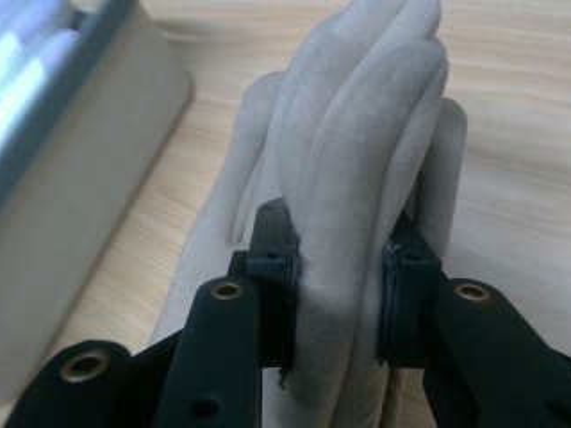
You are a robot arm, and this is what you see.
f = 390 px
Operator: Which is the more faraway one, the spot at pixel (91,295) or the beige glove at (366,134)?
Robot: The spot at pixel (91,295)
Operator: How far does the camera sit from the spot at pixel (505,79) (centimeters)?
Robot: About 20.2 cm
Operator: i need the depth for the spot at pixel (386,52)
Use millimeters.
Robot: About 82 mm
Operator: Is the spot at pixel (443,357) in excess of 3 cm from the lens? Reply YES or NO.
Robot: YES
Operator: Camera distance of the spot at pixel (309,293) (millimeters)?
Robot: About 79 mm
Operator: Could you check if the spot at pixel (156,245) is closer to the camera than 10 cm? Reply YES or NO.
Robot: NO
